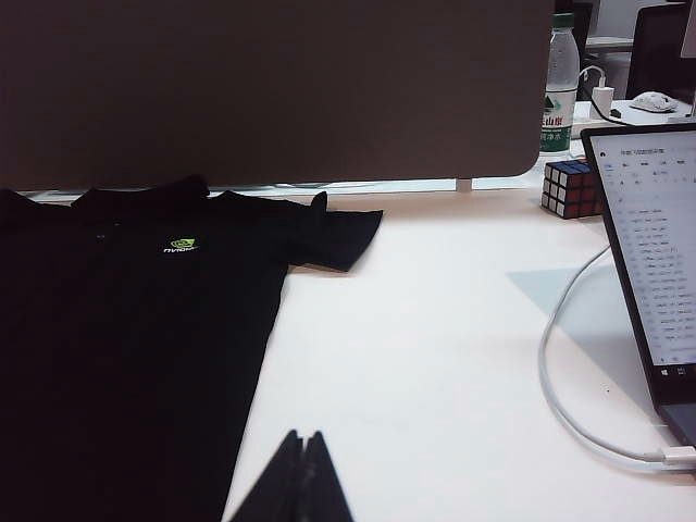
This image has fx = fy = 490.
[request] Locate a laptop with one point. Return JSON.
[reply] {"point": [651, 262]}
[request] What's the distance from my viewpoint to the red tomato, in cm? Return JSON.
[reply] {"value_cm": null}
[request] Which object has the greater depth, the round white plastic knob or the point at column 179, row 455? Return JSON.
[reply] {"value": null}
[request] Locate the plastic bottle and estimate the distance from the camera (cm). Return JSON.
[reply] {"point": [560, 82], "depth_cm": 78.6}
